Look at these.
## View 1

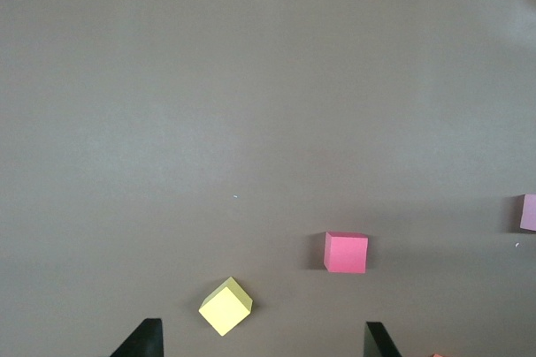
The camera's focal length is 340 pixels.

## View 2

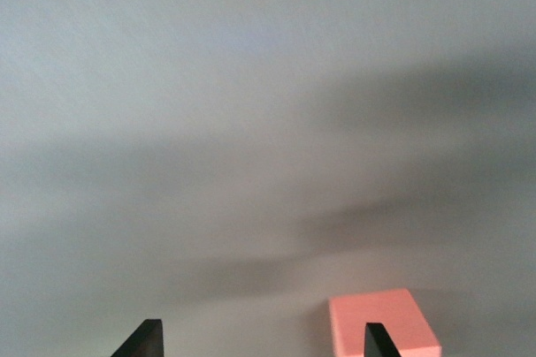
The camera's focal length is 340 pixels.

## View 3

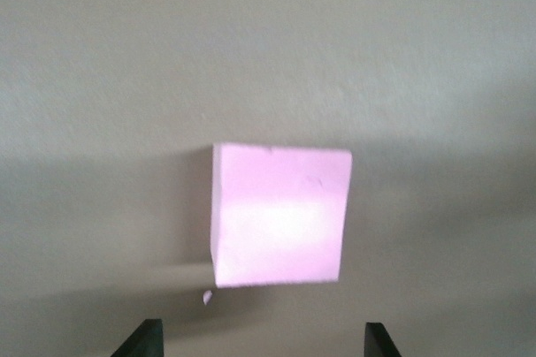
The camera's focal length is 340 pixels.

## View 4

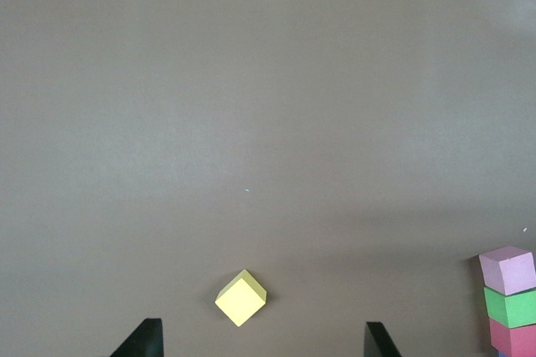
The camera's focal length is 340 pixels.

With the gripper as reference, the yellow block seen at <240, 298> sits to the left.
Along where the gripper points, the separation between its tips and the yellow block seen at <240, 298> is 16.0 inches.
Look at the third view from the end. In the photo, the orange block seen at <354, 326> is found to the right of the gripper.
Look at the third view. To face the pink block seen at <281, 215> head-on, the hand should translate 0.3 inches right and 2.4 inches up.
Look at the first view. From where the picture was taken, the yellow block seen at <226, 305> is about 22.3 inches away.
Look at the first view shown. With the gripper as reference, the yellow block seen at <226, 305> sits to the left.
